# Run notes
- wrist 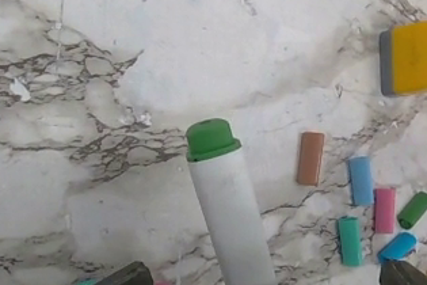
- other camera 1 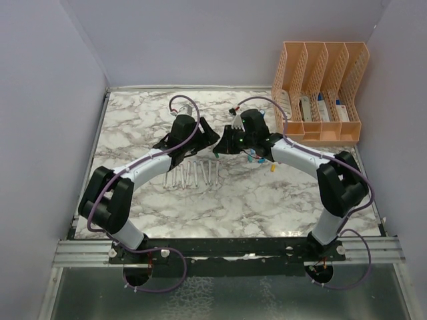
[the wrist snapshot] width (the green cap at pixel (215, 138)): 11 millimeters
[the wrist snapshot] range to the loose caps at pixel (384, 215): 354 millimeters
